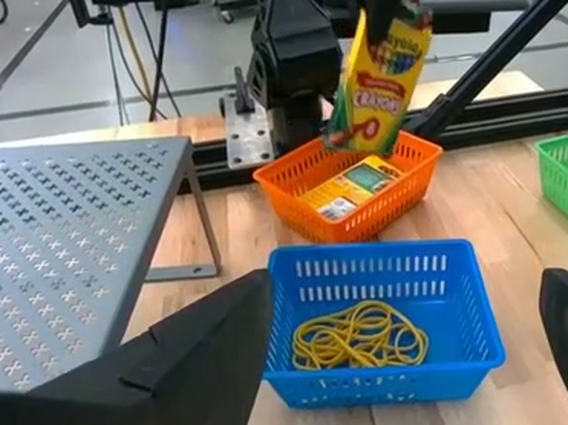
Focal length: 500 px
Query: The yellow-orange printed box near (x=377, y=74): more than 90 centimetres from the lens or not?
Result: Nope.
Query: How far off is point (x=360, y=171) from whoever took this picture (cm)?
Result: It's roughly 50.7 centimetres from the lens.
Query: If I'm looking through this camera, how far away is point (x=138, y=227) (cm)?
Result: 29.7 centimetres, roughly.
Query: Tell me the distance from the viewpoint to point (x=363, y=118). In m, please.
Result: It's roughly 0.394 metres from the lens.
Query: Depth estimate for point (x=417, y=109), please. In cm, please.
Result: I'd say 63.2 centimetres.
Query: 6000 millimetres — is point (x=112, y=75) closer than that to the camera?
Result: Yep.
